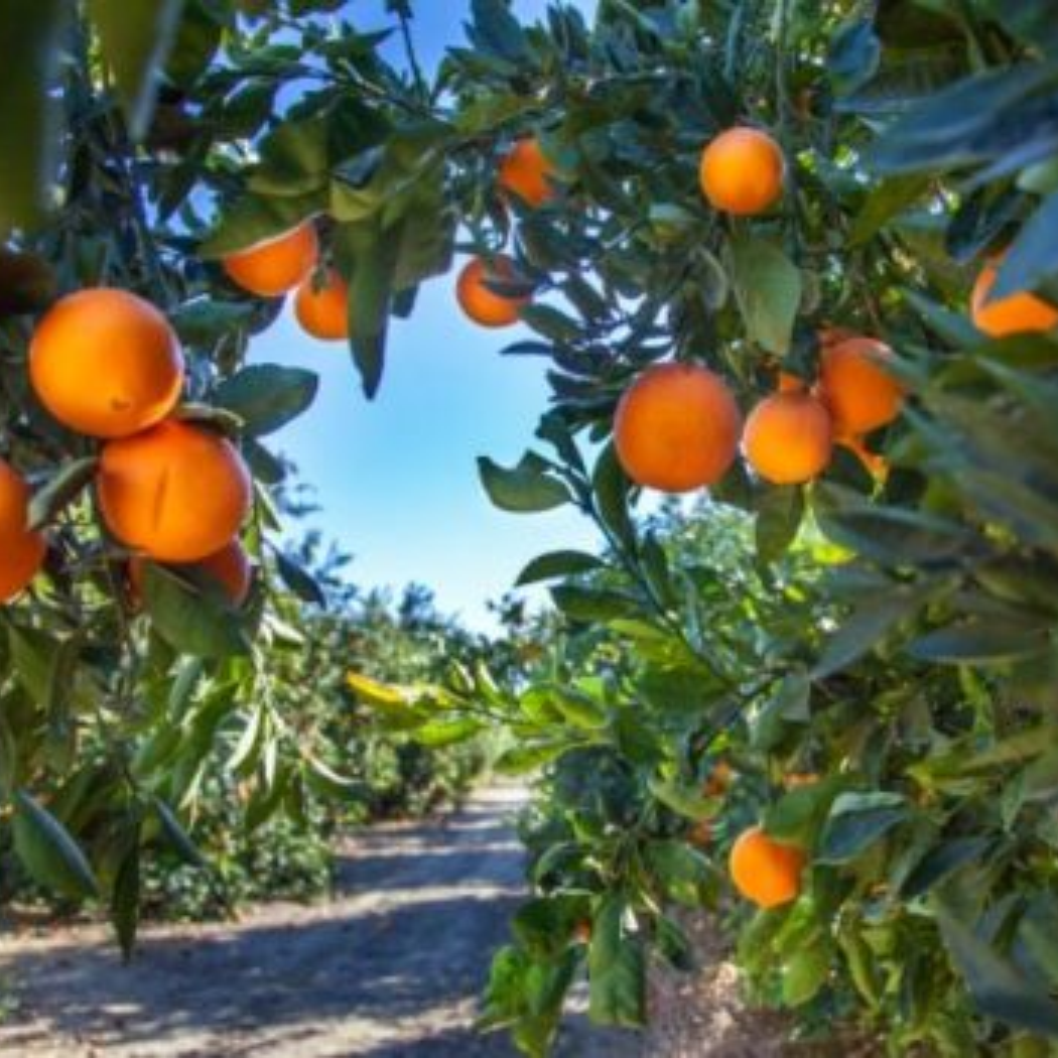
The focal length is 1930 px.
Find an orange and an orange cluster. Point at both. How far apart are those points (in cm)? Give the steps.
Orange: pixel (173, 491), depth ≈ 96.2 cm
Orange cluster: pixel (140, 427), depth ≈ 97.1 cm
Difference in the image plane ≈ 3.7 cm
Depth difference = 97.1 - 96.2 = 0.9 cm
Total distance = √(difference in the image plane² + depth difference²) = √(3.7² + 0.9²) = 3.8 cm
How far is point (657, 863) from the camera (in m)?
1.446
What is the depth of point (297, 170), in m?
1.067
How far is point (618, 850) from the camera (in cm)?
143.4
